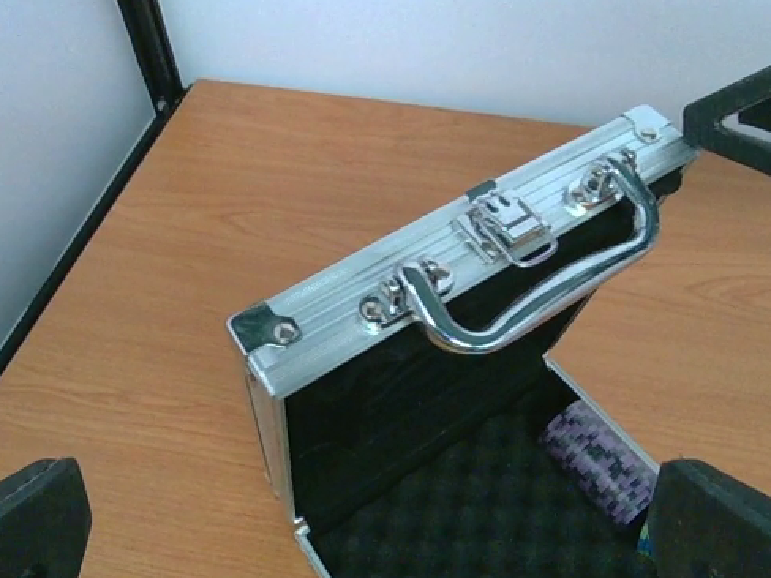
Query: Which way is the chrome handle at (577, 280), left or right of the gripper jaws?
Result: right
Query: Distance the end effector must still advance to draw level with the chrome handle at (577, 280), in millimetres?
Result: 111 millimetres
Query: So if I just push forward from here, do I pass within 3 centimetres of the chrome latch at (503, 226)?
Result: no
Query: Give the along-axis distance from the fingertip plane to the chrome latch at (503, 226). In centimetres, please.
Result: 13.2 centimetres
